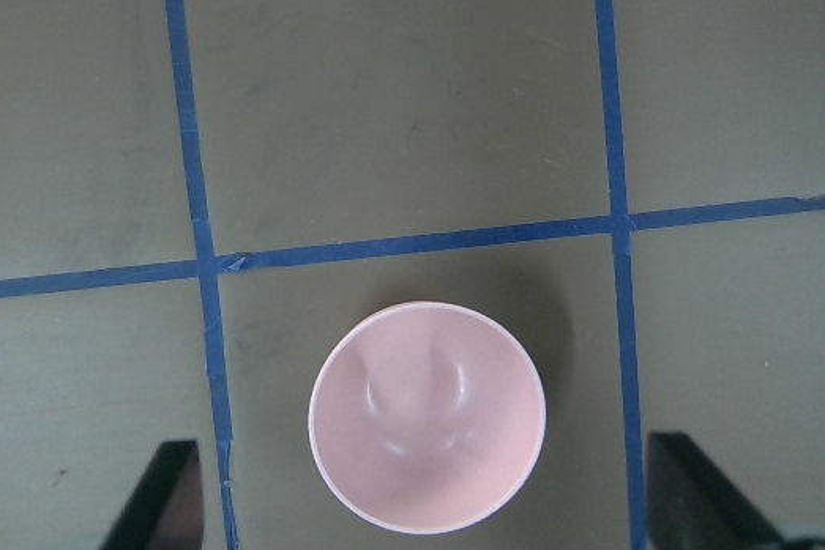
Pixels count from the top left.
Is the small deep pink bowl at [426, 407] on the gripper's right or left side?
Right.
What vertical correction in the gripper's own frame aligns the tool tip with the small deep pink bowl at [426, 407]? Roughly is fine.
Down: 4 inches.
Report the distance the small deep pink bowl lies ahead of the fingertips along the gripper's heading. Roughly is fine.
10 inches.
